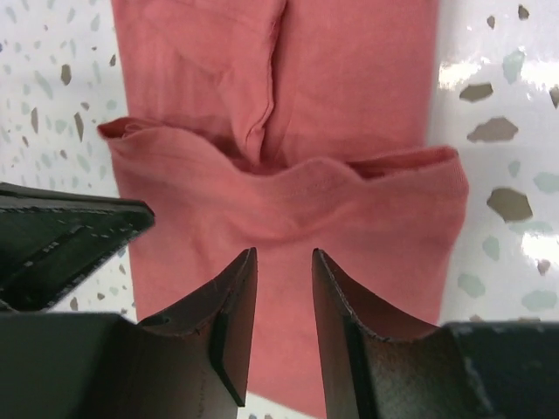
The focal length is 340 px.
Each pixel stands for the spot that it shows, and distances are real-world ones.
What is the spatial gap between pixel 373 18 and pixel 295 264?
0.446ft

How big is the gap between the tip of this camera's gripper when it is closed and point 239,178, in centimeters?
6.7

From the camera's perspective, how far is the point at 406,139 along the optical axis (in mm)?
164

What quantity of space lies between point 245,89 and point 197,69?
50 millimetres

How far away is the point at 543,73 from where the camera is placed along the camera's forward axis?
0.150 metres

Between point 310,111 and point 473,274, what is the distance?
0.418ft

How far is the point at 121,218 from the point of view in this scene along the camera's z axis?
0.628 ft

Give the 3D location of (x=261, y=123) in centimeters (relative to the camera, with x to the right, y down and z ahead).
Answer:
(-1.4, -5.1, 19.2)

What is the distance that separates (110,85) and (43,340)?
11.84 inches

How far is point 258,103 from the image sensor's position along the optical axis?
19.5 cm

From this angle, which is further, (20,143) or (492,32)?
(20,143)

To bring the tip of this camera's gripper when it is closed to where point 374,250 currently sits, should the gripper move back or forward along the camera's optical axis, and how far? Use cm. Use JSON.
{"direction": "forward", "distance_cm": 3.4}

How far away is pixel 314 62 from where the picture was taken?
0.567 feet

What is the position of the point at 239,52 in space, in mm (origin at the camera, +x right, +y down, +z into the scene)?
(-28, -96, 202)

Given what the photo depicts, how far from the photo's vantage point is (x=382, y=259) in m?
0.183

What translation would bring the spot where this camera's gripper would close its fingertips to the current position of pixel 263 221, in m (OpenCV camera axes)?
(-0.013, -0.014, 0.064)

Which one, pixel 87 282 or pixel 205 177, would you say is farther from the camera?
pixel 87 282

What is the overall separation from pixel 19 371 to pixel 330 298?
6.9 cm

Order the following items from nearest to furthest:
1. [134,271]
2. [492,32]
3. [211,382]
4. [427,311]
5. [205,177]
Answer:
[211,382], [492,32], [427,311], [205,177], [134,271]

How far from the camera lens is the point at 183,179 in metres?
0.240

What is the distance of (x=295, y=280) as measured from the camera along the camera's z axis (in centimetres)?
21.5

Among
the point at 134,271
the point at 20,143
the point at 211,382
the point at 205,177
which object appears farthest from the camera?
the point at 20,143

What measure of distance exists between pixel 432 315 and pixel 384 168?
0.083 metres

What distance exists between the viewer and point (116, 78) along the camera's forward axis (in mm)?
275

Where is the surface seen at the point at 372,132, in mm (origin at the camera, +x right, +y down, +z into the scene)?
(42, -41, 169)

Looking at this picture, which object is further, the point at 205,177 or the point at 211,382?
the point at 205,177

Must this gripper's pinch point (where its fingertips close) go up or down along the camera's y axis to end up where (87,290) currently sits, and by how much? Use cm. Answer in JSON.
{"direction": "down", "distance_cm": 7.0}
